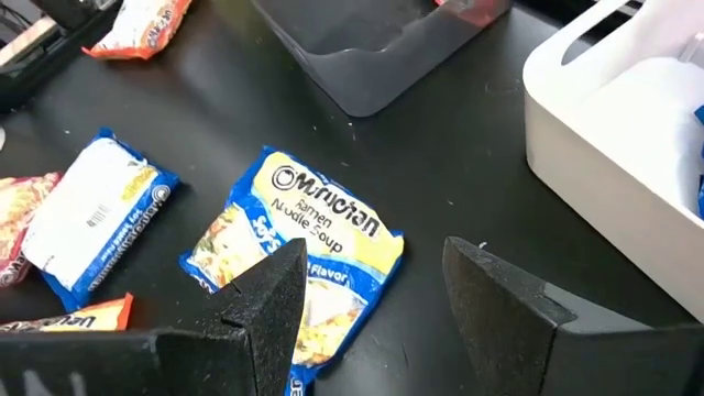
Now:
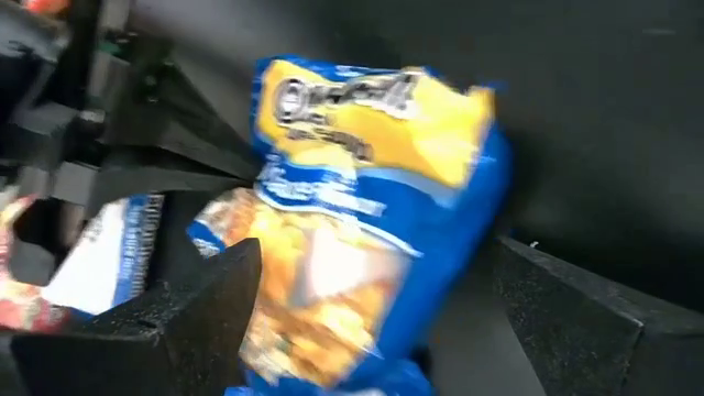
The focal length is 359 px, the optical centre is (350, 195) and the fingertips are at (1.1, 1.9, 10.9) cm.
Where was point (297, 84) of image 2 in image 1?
[292, 169]
